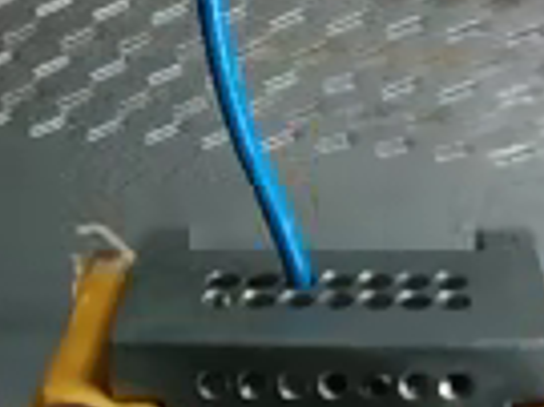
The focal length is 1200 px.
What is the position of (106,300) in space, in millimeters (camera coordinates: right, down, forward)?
(-17, 10, 126)

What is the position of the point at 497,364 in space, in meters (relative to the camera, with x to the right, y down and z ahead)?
(0.021, 0.015, 0.112)

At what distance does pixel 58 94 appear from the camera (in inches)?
16.63

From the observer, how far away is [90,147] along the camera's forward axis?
42.4 cm

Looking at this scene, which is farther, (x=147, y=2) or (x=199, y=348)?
(x=147, y=2)

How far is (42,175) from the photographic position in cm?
42.7

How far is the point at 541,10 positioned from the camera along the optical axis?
1.305 ft

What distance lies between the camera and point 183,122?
41.9cm

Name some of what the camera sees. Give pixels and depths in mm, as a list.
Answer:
- connector (328, 324): 115 mm

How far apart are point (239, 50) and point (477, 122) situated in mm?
84

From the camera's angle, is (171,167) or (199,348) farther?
(171,167)

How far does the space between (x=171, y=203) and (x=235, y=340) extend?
0.311 meters

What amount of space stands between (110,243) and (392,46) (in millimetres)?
120

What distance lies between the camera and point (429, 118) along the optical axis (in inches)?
16.05

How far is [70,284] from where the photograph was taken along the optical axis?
431 mm

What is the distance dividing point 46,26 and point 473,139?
0.151m

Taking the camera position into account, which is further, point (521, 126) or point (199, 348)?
point (521, 126)

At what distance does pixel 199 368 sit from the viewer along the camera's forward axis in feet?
0.378
